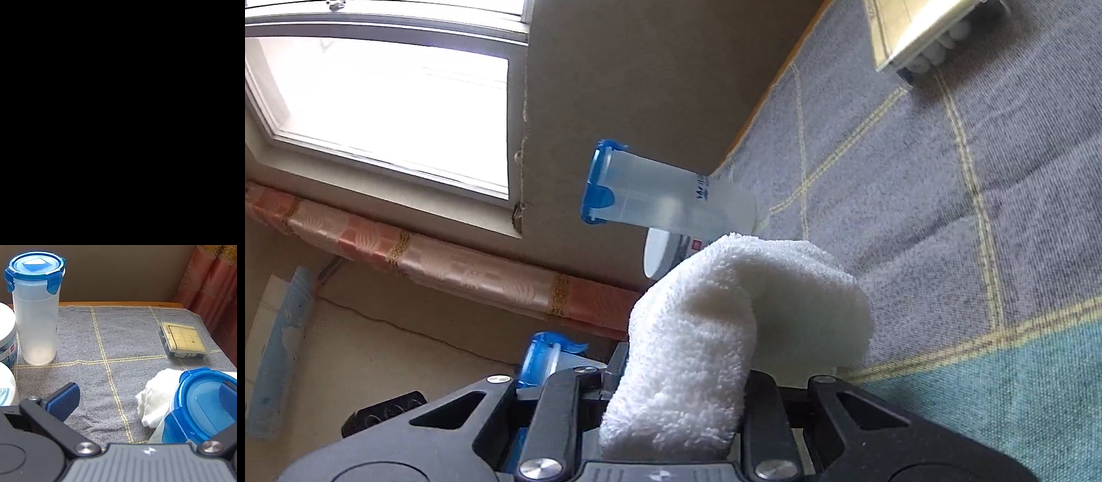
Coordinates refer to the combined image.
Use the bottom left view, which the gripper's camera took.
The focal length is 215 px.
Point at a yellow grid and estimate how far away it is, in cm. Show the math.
Location: (186, 339)
Edge pixels: (160, 339), (203, 341)
Span in the image = √((203 − 160)² + (341 − 339)²) = 43 px
True span ≈ 9.2 cm
Distance = focal length × true span / span in the image = 215 × 9.2 / 43 = 46.0 cm
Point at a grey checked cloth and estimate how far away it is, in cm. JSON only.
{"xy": [105, 335], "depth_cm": 41.4}
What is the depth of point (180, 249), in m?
0.74
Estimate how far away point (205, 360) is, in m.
0.45
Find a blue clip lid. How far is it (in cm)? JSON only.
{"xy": [202, 409], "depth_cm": 14.1}
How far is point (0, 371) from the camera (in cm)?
21.6
